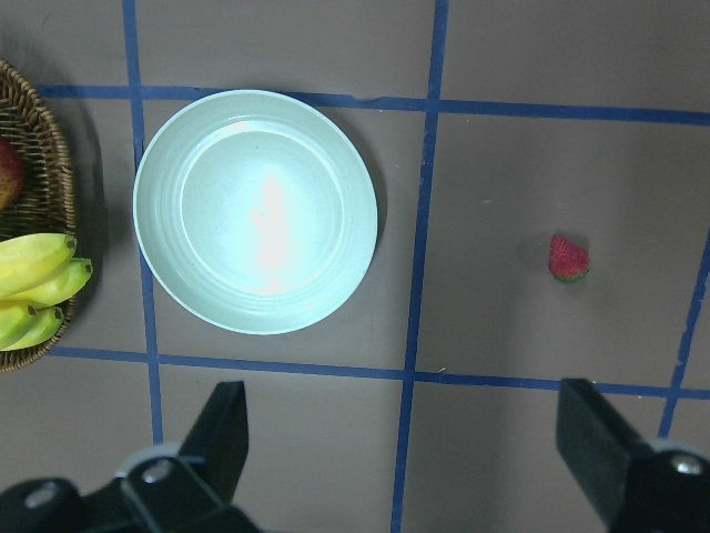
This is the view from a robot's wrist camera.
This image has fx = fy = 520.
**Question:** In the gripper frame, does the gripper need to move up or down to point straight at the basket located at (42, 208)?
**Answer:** up

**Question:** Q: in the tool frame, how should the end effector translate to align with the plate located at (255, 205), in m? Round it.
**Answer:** 0.11 m to the left and 0.03 m up

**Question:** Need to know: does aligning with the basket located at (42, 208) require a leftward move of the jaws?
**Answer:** yes

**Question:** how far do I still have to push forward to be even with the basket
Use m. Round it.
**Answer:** 0.28 m

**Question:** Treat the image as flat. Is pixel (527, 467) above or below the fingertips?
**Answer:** below

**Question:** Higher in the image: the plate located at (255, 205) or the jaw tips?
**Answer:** the plate located at (255, 205)

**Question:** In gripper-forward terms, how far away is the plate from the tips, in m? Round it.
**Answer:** 0.28 m

